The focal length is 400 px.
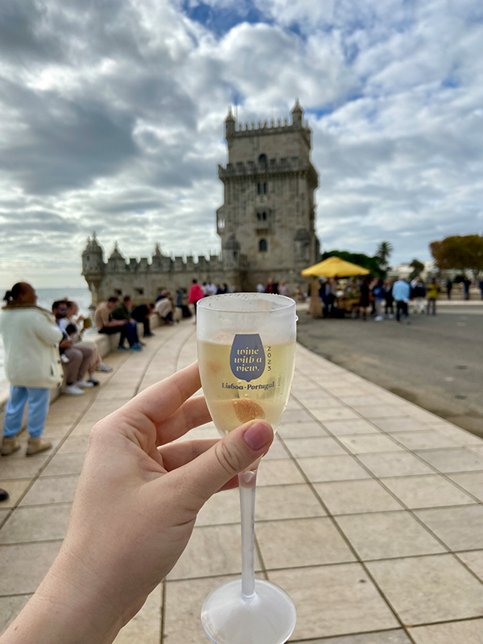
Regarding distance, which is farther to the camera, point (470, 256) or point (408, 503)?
point (470, 256)

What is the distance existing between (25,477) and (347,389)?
396 centimetres

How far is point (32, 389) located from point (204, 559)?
2.43 m

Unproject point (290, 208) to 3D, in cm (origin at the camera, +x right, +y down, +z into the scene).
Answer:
(439, -1020, 3562)

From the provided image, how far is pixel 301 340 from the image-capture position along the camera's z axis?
10.1m

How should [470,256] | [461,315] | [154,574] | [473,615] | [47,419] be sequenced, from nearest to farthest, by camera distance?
[154,574], [473,615], [47,419], [461,315], [470,256]

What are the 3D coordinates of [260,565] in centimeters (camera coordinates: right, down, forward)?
(10, 128, 207)

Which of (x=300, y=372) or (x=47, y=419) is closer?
(x=47, y=419)

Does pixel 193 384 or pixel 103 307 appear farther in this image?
pixel 103 307

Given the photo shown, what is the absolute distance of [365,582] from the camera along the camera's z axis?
6.31 ft

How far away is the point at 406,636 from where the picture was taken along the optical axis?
64.0 inches

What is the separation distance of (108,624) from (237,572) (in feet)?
4.09

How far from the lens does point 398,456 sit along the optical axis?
10.8 feet

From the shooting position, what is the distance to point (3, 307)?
11.9 feet

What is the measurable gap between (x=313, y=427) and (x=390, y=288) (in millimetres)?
12772

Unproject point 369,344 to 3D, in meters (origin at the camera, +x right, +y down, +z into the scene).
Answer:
(3.01, 0.52, 9.31)

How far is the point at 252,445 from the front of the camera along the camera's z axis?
103 cm

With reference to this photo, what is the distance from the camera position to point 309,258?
35344 mm

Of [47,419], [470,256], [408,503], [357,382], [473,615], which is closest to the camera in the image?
[473,615]

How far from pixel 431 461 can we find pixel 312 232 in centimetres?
3756

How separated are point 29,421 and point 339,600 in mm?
3002

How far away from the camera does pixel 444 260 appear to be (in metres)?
42.3

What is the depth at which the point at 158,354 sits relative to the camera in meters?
8.34
